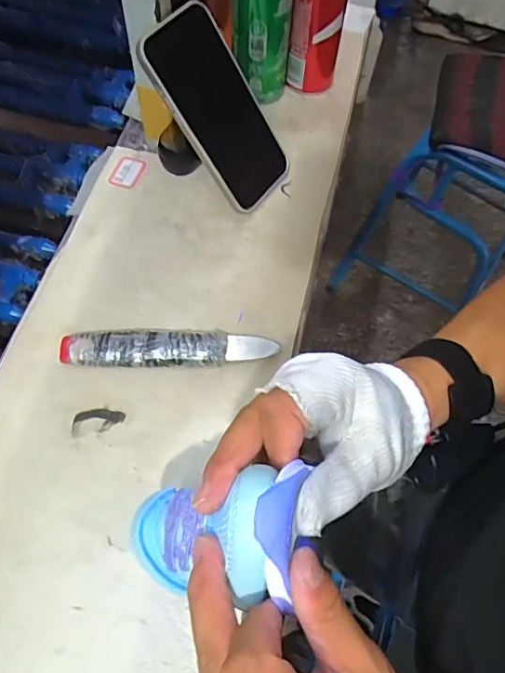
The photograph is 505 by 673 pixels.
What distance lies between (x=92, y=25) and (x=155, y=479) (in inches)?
25.28

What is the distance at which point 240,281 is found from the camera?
45.3cm

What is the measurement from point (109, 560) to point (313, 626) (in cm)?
17.9

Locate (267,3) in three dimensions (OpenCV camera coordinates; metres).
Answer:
(0.014, -0.296, 0.458)

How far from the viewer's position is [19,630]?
0.334 metres

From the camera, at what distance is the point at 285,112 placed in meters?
0.544

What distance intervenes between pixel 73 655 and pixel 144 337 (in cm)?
21.5

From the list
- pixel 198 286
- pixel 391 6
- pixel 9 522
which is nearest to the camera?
pixel 9 522

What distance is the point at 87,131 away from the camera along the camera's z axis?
63.4 cm

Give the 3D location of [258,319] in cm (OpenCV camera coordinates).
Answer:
(0.5, -1.5, 43.5)

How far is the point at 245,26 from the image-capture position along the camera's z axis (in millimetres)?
481

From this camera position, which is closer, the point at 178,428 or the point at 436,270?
the point at 178,428

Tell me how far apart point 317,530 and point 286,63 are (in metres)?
0.457

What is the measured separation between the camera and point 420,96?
1.599 metres

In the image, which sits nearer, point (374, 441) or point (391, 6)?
point (374, 441)

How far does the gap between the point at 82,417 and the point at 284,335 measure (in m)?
0.170

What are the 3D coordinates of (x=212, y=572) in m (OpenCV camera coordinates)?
(-0.018, 0.107, 0.237)

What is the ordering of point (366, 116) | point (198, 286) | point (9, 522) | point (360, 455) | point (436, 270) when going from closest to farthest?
point (360, 455), point (9, 522), point (198, 286), point (436, 270), point (366, 116)

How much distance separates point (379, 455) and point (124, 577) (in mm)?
196

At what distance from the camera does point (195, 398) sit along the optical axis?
405mm

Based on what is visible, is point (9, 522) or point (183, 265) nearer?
point (9, 522)

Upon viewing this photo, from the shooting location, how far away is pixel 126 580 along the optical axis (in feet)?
1.142

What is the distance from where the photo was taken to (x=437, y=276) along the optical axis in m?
1.305
